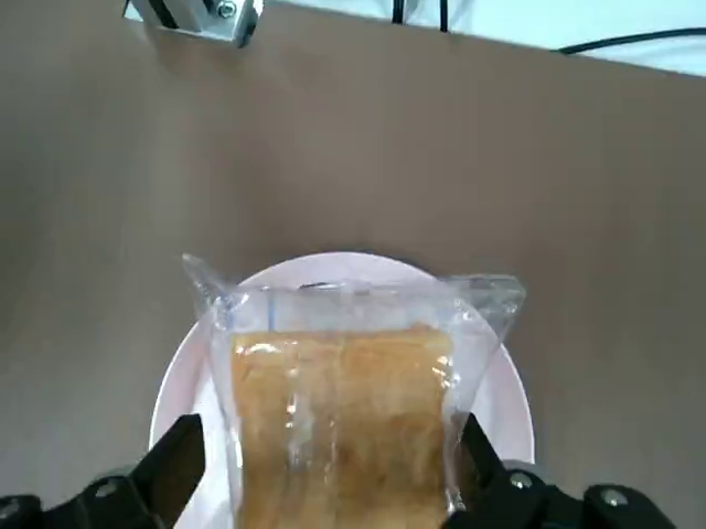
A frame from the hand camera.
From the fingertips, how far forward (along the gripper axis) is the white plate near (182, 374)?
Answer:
6.1 cm.
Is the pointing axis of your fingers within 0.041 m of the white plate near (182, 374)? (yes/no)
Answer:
No.
